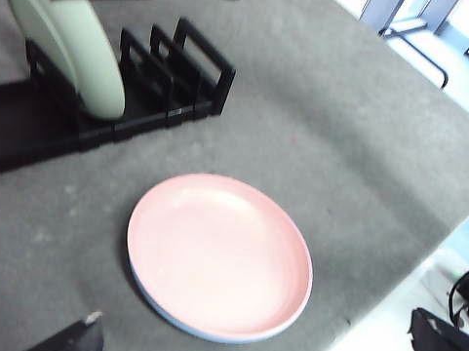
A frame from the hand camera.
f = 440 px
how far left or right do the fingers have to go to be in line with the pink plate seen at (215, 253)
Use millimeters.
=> 48 mm left
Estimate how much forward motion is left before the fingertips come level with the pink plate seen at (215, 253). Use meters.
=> 0.338 m
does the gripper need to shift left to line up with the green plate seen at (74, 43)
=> Yep
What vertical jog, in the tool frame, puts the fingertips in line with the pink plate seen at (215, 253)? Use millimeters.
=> 136 mm down
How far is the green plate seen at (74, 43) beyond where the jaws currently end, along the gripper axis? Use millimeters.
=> 308 mm
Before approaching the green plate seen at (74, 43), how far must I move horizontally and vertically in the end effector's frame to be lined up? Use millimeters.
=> 160 mm left, 78 mm up
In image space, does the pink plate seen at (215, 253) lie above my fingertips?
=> Yep
